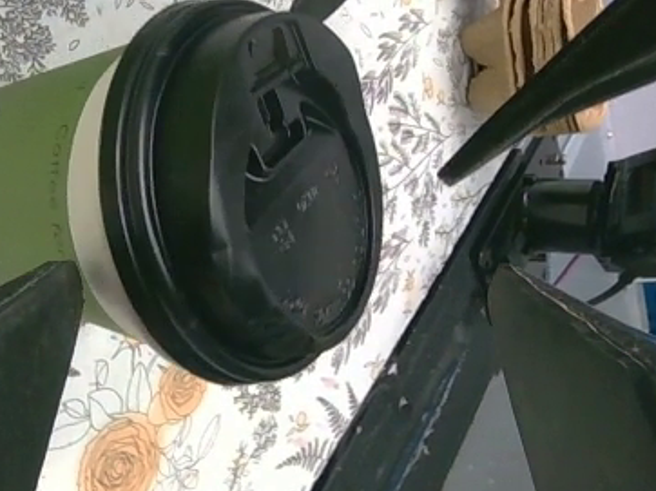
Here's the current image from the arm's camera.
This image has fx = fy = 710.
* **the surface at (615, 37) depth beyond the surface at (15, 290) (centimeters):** 2.2
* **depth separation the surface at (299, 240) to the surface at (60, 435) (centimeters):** 9.7
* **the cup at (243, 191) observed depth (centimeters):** 14.0
